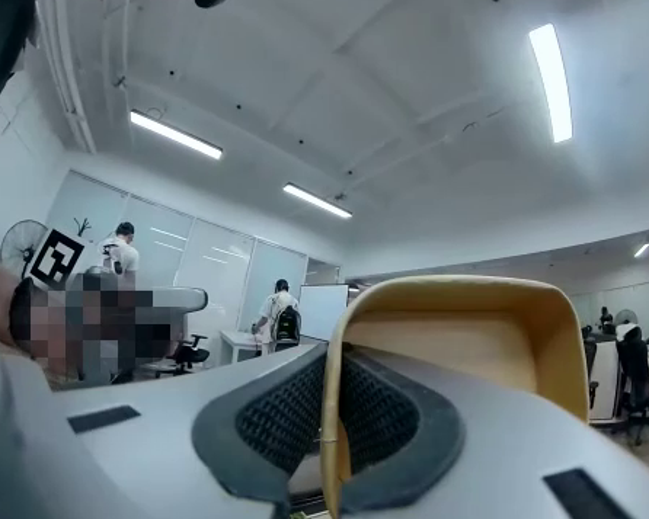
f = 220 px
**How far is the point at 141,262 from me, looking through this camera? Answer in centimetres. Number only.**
284

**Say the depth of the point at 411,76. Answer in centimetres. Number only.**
193

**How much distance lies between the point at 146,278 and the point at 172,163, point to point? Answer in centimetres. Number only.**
192

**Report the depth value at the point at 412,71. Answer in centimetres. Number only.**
188

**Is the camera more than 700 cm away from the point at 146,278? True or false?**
False

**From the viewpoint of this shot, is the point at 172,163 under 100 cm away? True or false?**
False

